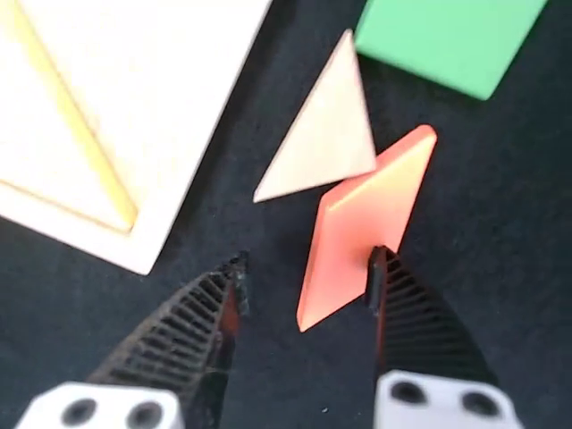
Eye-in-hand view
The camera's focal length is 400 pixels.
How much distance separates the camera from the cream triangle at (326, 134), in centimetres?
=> 10.3 centimetres
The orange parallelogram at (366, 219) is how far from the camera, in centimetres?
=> 11.7 centimetres
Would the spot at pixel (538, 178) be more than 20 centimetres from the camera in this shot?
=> nope
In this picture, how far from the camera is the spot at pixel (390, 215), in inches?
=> 4.6 inches
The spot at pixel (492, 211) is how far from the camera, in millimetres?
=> 122 millimetres
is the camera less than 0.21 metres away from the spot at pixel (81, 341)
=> yep
